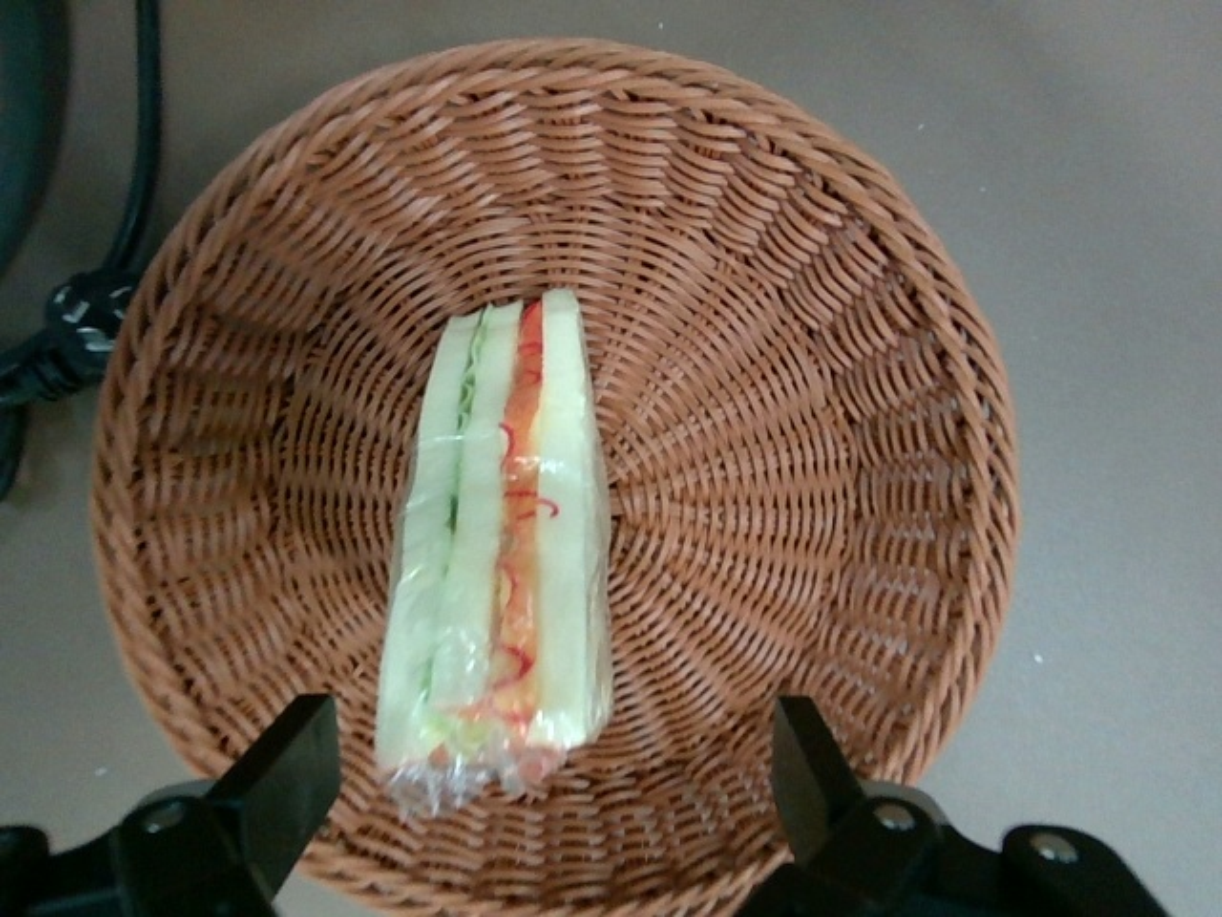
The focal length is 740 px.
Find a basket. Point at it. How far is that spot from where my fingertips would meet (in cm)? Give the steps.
Where the fingertips would meet: at (561, 705), depth ≈ 16.3 cm
Basket: at (860, 344), depth ≈ 25.3 cm
Forward = object depth − fingertip depth = 25.3 − 16.3 = 9.0 cm
Right of the fingertips ≈ 9.6 cm
Down from the fingertips ≈ -9.5 cm
Total distance = √(forward² + right² + down²) = √(9.0² + 9.6² + (-9.5)²) = 16.2 cm
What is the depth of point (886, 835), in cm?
10.0
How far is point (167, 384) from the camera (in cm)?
23.3
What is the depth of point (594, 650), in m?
0.183
